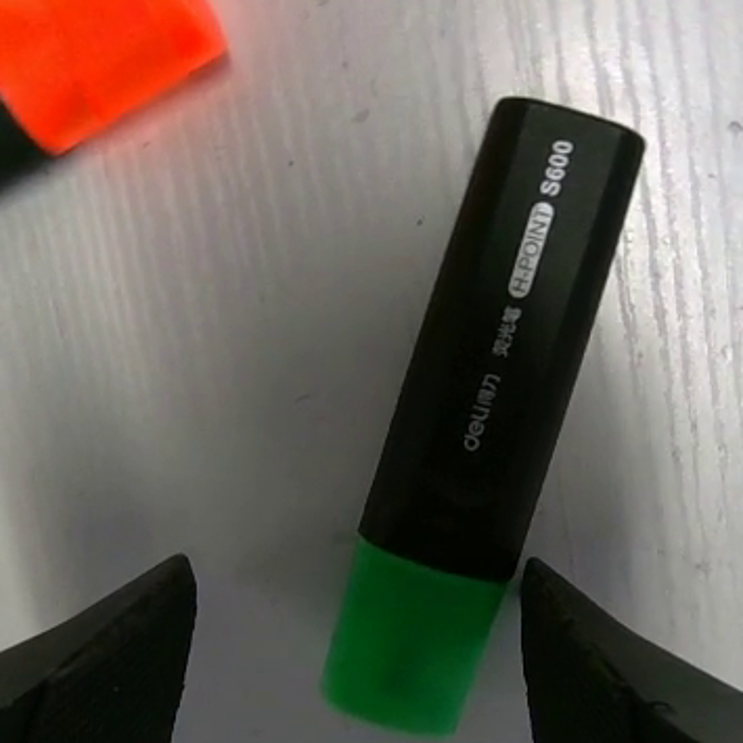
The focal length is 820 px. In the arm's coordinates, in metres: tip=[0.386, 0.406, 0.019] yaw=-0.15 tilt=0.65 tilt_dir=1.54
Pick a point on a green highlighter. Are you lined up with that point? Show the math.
Green highlighter: at (511, 310)
Going straight down, the gripper lands at: (355, 576)
Gap right in the image ~ 0.025 m
Gap up in the image ~ 0.048 m
Image right, in the arm's axes = (cos(yaw), sin(yaw)) = (cos(-0.15), sin(-0.15)) = (0.989, -0.149)
Image up, in the arm's axes = (-sin(yaw), cos(yaw)) = (0.149, 0.989)
Move = gap right * image right + gap up * image up = 0.025 * (0.989, -0.149) + 0.048 * (0.149, 0.989) = (0.032, 0.044) m
New position = tip + move = (0.386, 0.406) + (0.032, 0.044) = (0.418, 0.450) m
Length of the move = sqrt(0.032**2 + 0.044**2) = 0.054 m
Lined up (within 0.02 m)? 0.054 >= 0.02, so no
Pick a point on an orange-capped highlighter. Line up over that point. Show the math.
Orange-capped highlighter: at (19, 63)
Going straight down, the gripper lands at: (355, 576)
Gap right in the image ~ -0.048 m
Gap up in the image ~ 0.083 m
Image right, in the arm's axes = (cos(yaw), sin(yaw)) = (cos(-0.15), sin(-0.15)) = (0.989, -0.149)
Image up, in the arm's axes = (-sin(yaw), cos(yaw)) = (0.149, 0.989)
Move = gap right * image right + gap up * image up = -0.048 * (0.989, -0.149) + 0.083 * (0.149, 0.989) = (-0.035, 0.089) m
New position = tip + move = (0.386, 0.406) + (-0.035, 0.089) = (0.351, 0.495) m
Length of the move = sqrt((-0.035)**2 + 0.089**2) = 0.096 m
Lined up to begin with (within 0.02 m)? 0.096 >= 0.02, so no
